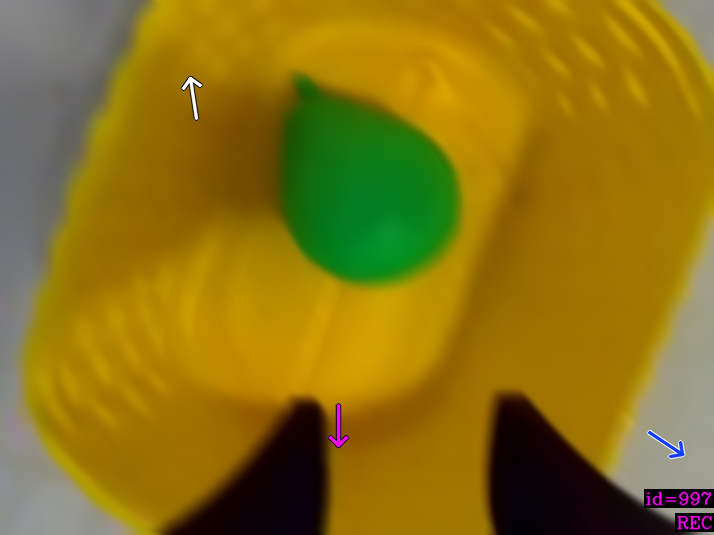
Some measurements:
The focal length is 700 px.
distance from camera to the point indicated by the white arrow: 237 millimeters
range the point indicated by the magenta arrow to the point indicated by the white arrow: 171 millimeters
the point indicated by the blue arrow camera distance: 329 millimeters
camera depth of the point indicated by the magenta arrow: 308 millimeters
